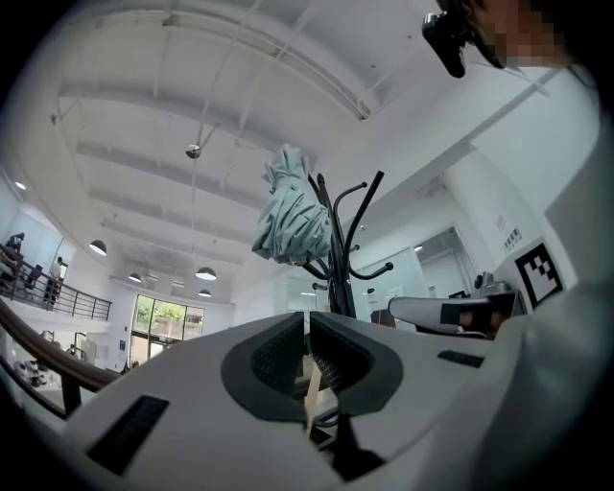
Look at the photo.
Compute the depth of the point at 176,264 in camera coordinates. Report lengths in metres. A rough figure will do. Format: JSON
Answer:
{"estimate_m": 4.8}
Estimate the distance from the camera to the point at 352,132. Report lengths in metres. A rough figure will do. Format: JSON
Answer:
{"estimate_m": 1.7}
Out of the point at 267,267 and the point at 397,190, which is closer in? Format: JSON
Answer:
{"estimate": "point at 397,190"}
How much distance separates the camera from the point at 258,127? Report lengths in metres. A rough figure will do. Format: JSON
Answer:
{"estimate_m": 1.7}
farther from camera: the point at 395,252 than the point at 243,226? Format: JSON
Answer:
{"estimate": false}
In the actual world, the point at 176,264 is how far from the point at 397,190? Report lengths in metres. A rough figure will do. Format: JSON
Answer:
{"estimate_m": 7.4}
